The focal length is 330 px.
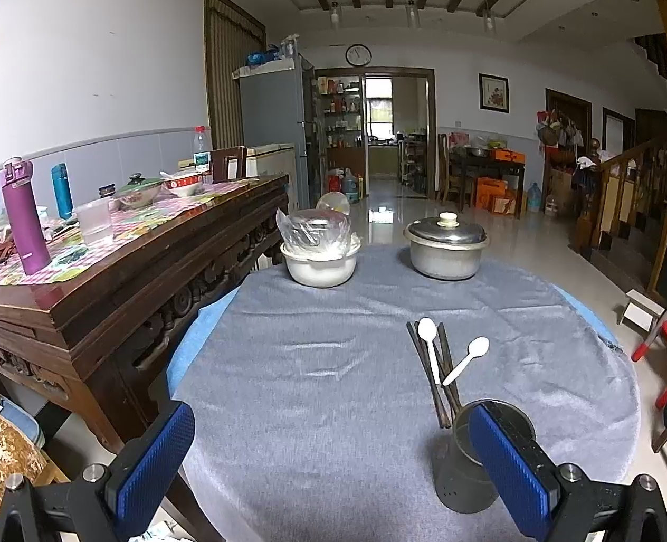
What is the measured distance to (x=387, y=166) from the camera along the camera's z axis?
5069 millimetres

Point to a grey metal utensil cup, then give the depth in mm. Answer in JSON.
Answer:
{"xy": [467, 471], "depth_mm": 220}

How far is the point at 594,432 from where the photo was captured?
0.970ft

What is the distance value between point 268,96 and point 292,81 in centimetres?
26.7

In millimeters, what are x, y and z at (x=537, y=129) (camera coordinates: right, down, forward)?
(3154, -2321, 3997)

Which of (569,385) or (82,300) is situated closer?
(82,300)

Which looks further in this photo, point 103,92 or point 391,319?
point 103,92

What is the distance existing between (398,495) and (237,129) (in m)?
3.220

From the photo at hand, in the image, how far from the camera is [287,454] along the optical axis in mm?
331

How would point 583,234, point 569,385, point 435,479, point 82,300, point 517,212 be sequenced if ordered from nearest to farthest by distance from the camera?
point 435,479 < point 82,300 < point 569,385 < point 583,234 < point 517,212

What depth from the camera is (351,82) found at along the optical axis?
170.57 inches

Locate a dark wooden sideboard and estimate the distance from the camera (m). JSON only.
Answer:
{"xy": [108, 286], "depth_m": 0.373}

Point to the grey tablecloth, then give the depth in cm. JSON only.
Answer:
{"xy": [330, 397], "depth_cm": 41.7}

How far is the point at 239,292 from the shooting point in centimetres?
71.2

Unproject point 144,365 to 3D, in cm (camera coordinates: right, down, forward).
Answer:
(-31.3, 14.8, 45.3)

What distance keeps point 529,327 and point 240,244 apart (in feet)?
2.326

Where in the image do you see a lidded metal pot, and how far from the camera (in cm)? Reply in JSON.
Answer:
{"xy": [446, 255], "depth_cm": 70.3}

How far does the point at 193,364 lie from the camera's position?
47.4 cm

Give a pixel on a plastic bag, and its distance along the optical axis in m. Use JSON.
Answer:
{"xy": [314, 237], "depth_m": 0.672}

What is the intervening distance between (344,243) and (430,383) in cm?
35.9

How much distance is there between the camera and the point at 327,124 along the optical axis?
4.578m

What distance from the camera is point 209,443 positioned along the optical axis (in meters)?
0.340
